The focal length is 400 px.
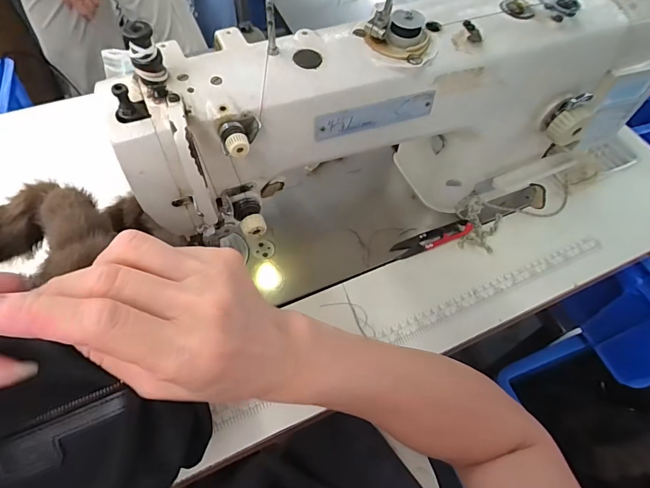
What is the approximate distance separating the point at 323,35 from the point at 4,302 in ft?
0.933

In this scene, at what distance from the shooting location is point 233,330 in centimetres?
18.6

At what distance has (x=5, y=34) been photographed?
50.79 inches

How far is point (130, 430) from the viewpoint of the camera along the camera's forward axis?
25.5 centimetres

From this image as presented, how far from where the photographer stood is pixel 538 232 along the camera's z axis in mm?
522

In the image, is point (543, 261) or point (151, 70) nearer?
point (151, 70)

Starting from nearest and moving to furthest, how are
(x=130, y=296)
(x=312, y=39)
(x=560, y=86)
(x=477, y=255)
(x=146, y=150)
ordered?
(x=130, y=296), (x=146, y=150), (x=312, y=39), (x=560, y=86), (x=477, y=255)

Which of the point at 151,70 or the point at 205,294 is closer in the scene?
the point at 205,294

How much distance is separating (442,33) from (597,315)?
0.684 metres

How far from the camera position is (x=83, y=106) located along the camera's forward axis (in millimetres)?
582

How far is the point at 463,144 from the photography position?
0.447 metres

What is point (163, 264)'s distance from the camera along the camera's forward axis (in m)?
0.186

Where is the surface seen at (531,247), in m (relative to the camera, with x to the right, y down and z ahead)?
(0.260, 0.004, 0.509)

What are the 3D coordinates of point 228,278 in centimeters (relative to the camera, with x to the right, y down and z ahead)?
(-4.8, 1.7, 20.0)

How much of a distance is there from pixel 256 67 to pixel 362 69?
0.079m

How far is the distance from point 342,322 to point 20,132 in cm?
52.8

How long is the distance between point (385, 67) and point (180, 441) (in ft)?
1.009

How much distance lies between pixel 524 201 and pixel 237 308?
0.488m

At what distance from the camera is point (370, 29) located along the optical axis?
31.1cm

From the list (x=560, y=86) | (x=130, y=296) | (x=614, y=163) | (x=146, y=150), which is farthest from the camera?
(x=614, y=163)

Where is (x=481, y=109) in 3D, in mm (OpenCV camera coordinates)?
(147, -126, 379)

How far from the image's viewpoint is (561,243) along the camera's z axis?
1.721ft
